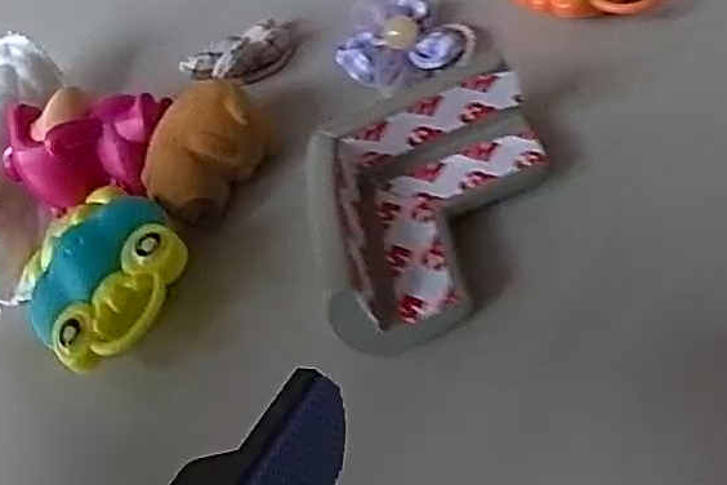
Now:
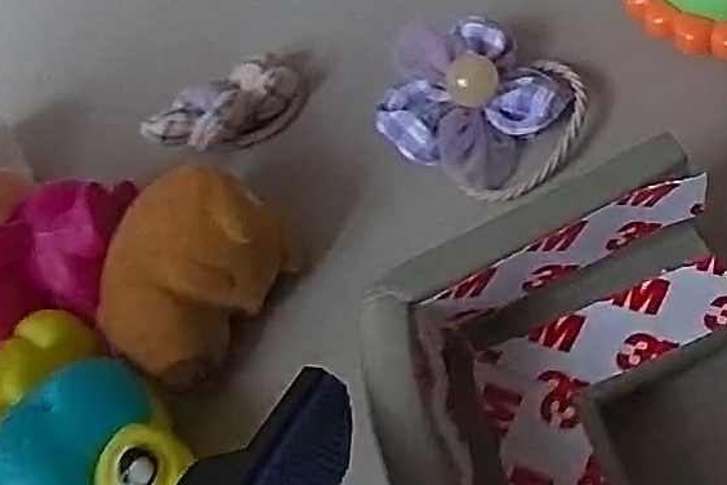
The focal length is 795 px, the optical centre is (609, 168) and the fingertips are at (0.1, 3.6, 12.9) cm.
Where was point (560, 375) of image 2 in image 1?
[426, 194]
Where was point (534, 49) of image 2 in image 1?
[447, 16]
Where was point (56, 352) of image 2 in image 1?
[108, 201]
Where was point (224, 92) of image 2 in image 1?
[237, 42]
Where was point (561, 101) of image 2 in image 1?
[457, 47]
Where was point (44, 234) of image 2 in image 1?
[108, 125]
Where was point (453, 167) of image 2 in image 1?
[383, 86]
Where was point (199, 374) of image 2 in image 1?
[206, 213]
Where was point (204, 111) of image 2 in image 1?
[223, 53]
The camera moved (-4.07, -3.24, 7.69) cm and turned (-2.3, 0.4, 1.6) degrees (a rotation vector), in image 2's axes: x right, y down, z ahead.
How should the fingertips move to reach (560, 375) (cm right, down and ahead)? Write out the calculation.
In image 1: (426, 194)
Lens distortion: small
Without the rotation = (426, 194) rotated by (2.3, -0.4, -1.6) degrees = (421, 167)
Shift in y = 167 - 375 = -208 px
Pixels from centre = 167 - 168 = -1 px
Depth = (focal length * move down - pixels from centre * move ahead) / shift = (795 * (-3.24) - (-1) * 7.69) / (-208) = (-2575.8 - (-7.69)) / (-208) = -2568.11 / (-208) = 12.3 cm
Right of the camera = (x - centre x) * depth / focal length = (560 - 609) * 12.3 / 795 = -0.8 cm
Down from the camera = (y - centre y) * depth / focal length = (375 - 168) * 12.3 / 795 = 3.2 cm
Offset = (right, down, depth) - fingertips = (-0.8, 3.2, 12.3) - (0.1, 3.6, 12.9) = (-0.9, -0.4, -0.6) cm
Would closing now pinch that exact spot? yes
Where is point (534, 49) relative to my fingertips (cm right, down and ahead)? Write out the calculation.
In image 1: (447, 16)
Lens distortion: small
Without the rotation = (447, 16) rotated by (2.3, -0.4, -1.6) degrees = (435, -13)
Shift in x = 435 - 534 = -99 px
Pixels from centre = 435 - 609 = -174 px
Depth = (focal length * move right - pixels from centre * move ahead) / shift = (795 * (-4.07) - (-174) * 7.69) / (-99) = (-3235.65 - (-1338.06)) / (-99) = -1897.59 / (-99) = 19.2 cm
Right of the camera = (x - centre x) * depth / focal length = (534 - 609) * 19.2 / 795 = -1.8 cm
Down from the camera = (y - centre y) * depth / focal length = (49 - 168) * 19.2 / 795 = -2.9 cm
Offset = (right, down, depth) - fingertips = (-1.8, -2.9, 19.2) - (0.1, 3.6, 12.9) = (-1.9, -6.5, 6.3) cm
Would closing now pinch that exact spot? no
